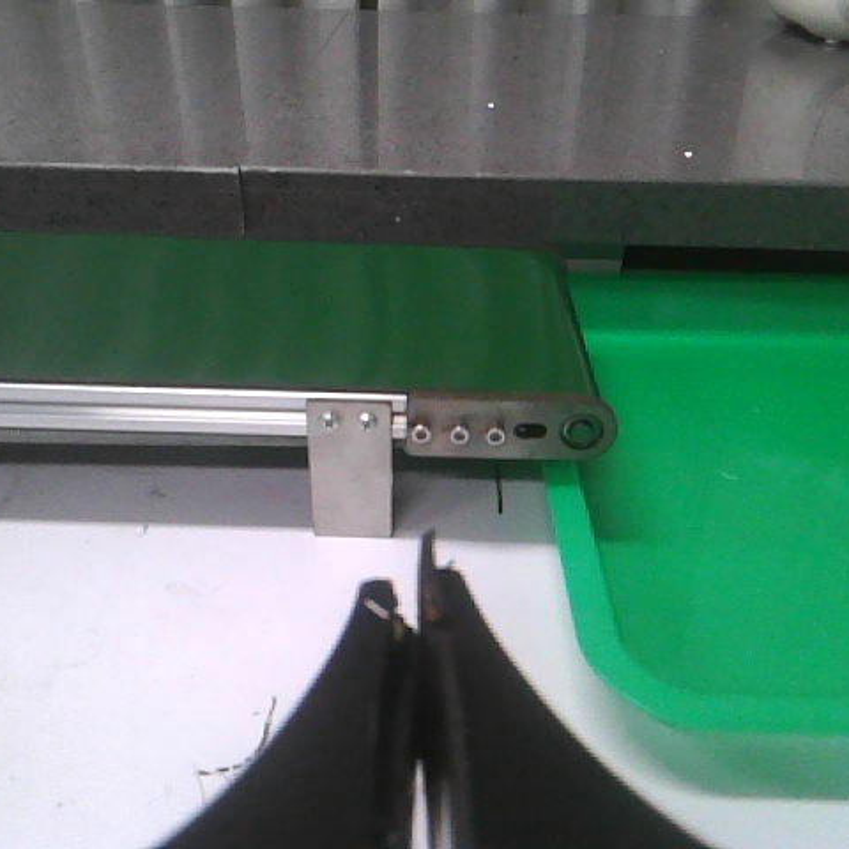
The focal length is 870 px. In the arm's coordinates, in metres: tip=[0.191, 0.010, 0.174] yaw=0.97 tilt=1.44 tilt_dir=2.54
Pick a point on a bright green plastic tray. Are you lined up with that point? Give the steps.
Bright green plastic tray: pixel (766, 538)
Spot straight below the gripper: below the image
Gap right in the image ≈ 0.150 m
Gap up in the image ≈ 0.213 m
Image right, in the arm's axes = (cos(yaw), sin(yaw)) = (cos(0.97), sin(0.97)) = (0.565, 0.825)
Image up, in the arm's axes = (-sin(yaw), cos(yaw)) = (-0.825, 0.565)
Move = gap right × image right + gap up × image up = 0.150 × (0.565, 0.825) + 0.213 × (-0.825, 0.565) = (-0.091, 0.244) m
Goal = tip + move = (0.191, 0.010) + (-0.091, 0.244) = (0.100, 0.254) m
Length of the move = √((-0.091)² + 0.244²) = 0.260 m
Lined up (within 0.02 m)? 0.260 ≥ 0.02, so no
